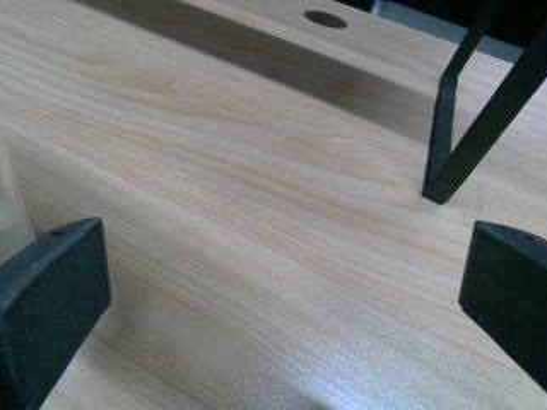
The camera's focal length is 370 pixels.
<question>What's the z-distance of the surface at (88, 156) from the camera?</question>
<answer>14.6 cm</answer>
<question>Is it the surface at (467, 354) or the surface at (164, 354) that's farther from the camera?</question>
<answer>The surface at (467, 354)</answer>
<question>What's the distance between the surface at (267, 359) and the surface at (467, 354)?</question>
<answer>6.7 cm</answer>
<question>How far into the scene is the surface at (452, 81), counting from the camera?</question>
<answer>30.0 cm</answer>
<question>Given 26 cm, is the surface at (267, 359) nearer the camera than that? Write 1 for yes and 0 for no.</question>
<answer>1</answer>
<question>Check whether the distance from the camera to the surface at (279, 139) exceeds 30 cm. Write 1 for yes and 0 for no.</question>
<answer>0</answer>
<question>Estimate the distance from the camera to the surface at (506, 156).</question>
<answer>23.5 cm</answer>
